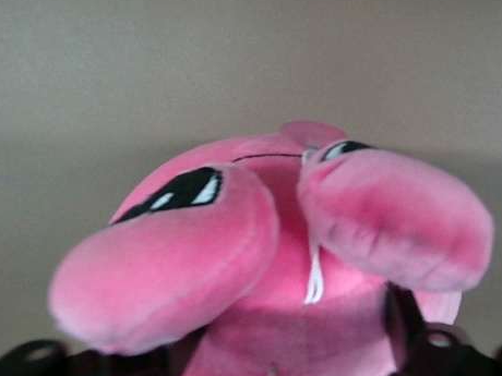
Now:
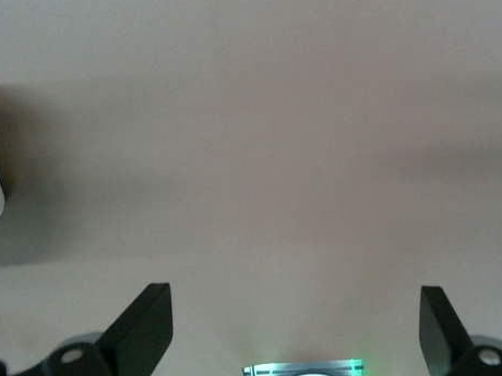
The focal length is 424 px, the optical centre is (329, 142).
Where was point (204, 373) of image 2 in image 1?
out of view
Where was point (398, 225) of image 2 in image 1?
out of view
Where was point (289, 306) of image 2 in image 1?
out of view
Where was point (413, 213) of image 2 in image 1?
out of view
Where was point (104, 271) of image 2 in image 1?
out of view
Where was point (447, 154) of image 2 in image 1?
out of view
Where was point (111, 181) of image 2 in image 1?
out of view
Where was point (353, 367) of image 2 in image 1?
out of view
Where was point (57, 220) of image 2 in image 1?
out of view
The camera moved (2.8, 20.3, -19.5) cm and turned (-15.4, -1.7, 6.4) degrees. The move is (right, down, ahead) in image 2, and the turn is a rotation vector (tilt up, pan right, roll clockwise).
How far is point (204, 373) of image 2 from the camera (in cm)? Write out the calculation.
Match in image 1: out of view, so can't triangulate
Depth by eye ≈ 68.8 cm
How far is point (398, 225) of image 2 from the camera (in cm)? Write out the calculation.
Match in image 1: out of view, so can't triangulate
Depth by eye ≈ 60.6 cm
